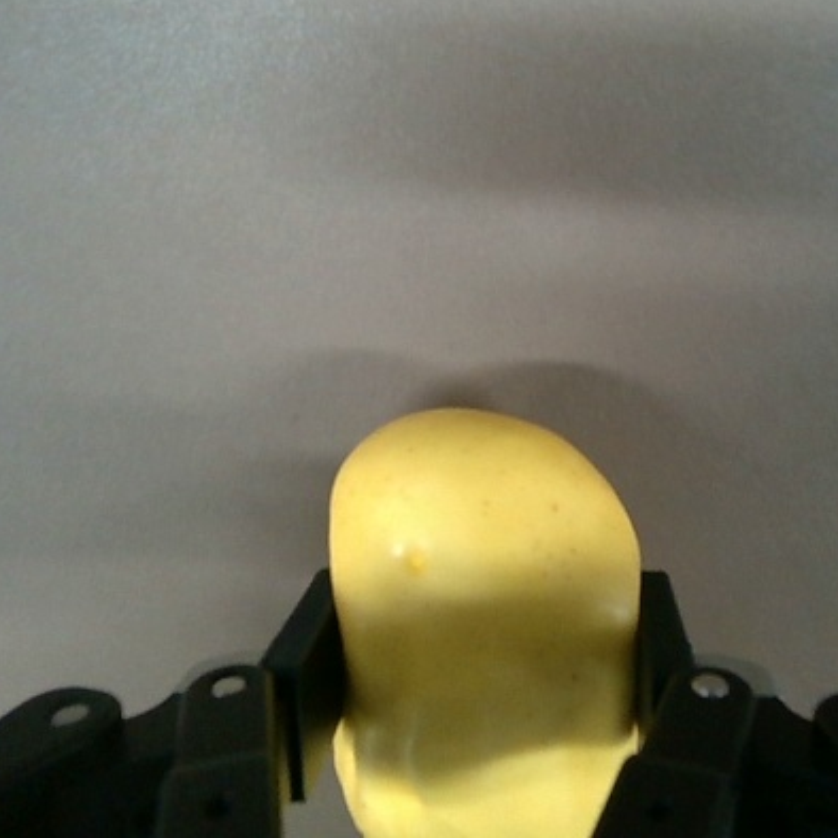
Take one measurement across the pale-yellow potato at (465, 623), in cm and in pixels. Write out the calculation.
Real size ≈ 4.9 cm
Endpoints: (341, 623), (634, 623)
Size in pixels = 634 - 341 = 293 px
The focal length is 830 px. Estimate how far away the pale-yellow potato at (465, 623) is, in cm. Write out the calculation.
Depth = focal length * real size / size in pixels = 830 * 4.9 / 293 = 13.9 cm
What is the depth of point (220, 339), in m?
0.163
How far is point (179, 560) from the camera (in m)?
0.179
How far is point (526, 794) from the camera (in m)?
0.136
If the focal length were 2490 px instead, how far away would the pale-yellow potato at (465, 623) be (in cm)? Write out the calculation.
Depth = focal length * real size / size in pixels = 2490 * 4.9 / 293 = 41.6 cm
